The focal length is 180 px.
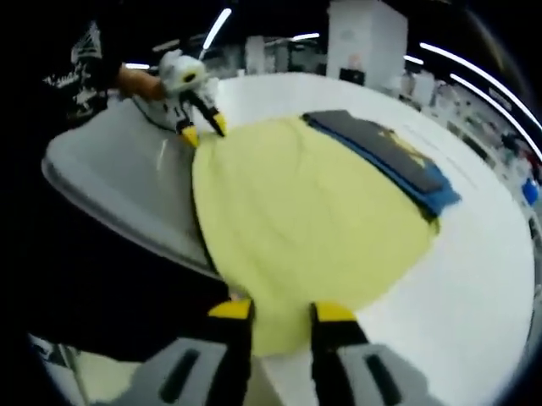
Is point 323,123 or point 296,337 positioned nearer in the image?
point 296,337

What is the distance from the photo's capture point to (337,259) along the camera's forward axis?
146 millimetres

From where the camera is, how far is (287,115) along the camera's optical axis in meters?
0.363

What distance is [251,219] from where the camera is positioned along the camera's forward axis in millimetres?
176

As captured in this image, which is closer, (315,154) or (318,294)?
(318,294)

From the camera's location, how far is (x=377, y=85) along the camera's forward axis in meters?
1.815

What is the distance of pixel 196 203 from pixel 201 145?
0.511 feet

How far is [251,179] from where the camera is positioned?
0.216 m

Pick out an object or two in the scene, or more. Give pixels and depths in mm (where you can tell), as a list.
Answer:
- desk (474, 262)
- garment (305, 211): 181 mm
- grey chair (118, 186)

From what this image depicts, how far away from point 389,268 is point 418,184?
0.160 meters

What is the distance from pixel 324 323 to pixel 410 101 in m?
2.928

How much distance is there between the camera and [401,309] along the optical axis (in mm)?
110

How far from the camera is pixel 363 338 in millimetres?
63

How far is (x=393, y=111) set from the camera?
1.468 ft

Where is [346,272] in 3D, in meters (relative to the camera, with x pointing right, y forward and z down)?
(0.058, 0.138, 0.046)

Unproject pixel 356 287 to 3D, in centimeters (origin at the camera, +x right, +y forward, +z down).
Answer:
(6.4, 12.9, 5.6)

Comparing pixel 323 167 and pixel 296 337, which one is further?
pixel 323 167

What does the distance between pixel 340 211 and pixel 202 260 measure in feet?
0.471
